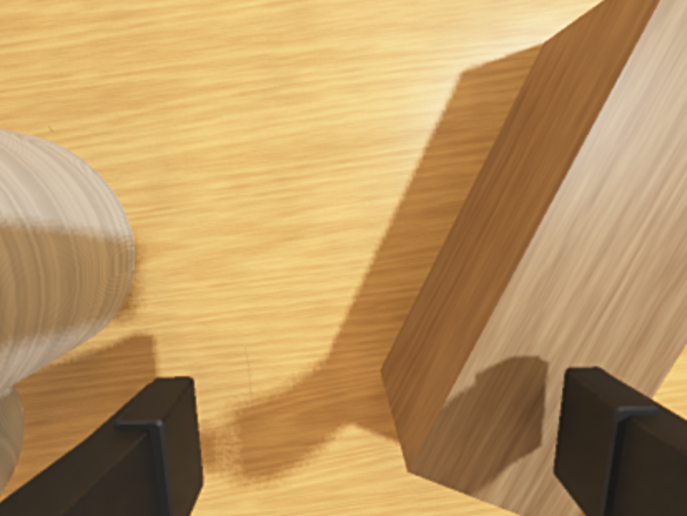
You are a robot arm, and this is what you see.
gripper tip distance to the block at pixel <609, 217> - 0.071 meters
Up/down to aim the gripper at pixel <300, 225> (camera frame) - up
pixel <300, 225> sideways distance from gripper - 0.023 meters to the left
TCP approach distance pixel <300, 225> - 0.069 meters
